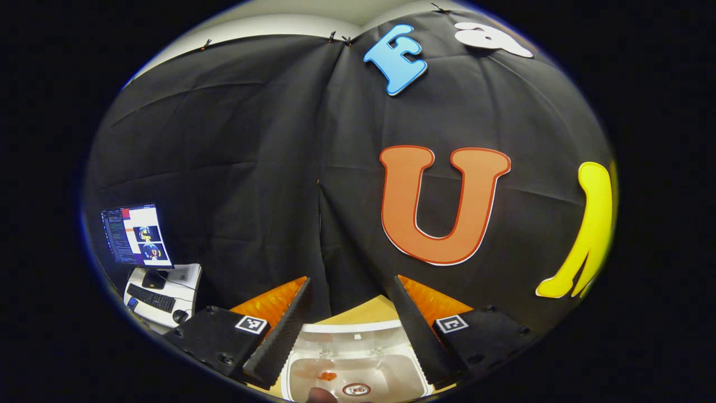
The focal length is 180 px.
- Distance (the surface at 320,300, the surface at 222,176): 71.9 cm
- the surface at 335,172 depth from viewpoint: 56.7 cm
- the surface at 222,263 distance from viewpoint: 60.5 cm
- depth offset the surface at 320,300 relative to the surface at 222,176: 19.2 cm
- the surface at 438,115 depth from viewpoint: 31.1 cm
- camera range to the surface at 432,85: 29.8 cm
